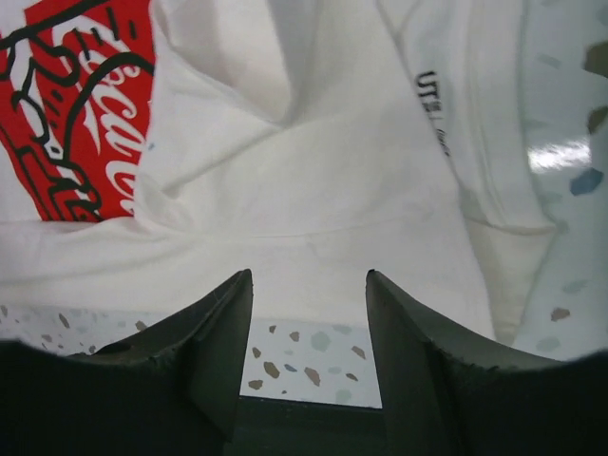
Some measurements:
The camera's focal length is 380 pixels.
Query: What distance is the spot at pixel x=440, y=362 from the camera at? Answer in a sentence.
Result: The spot at pixel x=440, y=362 lies at roughly 6.4 cm from the camera.
Query: What distance is the spot at pixel x=123, y=75 from the camera at? Answer in a sentence.
Result: The spot at pixel x=123, y=75 lies at roughly 26.4 cm from the camera.
Query: What distance is the spot at pixel x=533, y=201 from the camera at? Answer in a sentence.
Result: The spot at pixel x=533, y=201 lies at roughly 20.2 cm from the camera.
